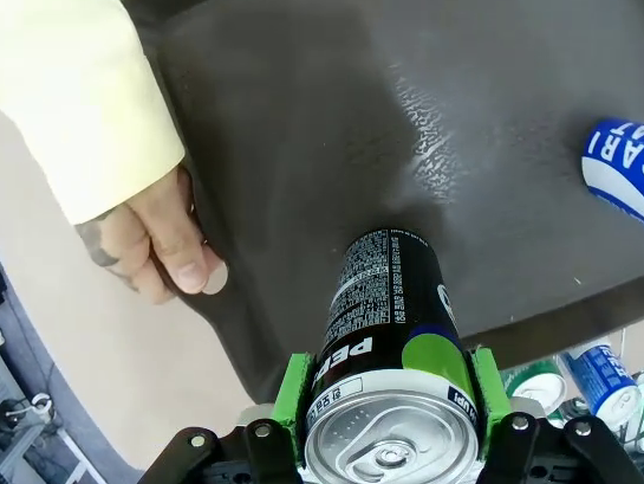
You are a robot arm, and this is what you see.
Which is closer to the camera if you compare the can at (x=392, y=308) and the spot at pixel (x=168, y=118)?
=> can at (x=392, y=308)
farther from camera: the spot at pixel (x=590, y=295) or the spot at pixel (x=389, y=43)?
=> spot at pixel (x=590, y=295)
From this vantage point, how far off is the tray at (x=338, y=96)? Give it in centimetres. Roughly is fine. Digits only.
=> 23
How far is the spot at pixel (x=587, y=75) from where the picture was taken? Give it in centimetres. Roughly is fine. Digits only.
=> 21
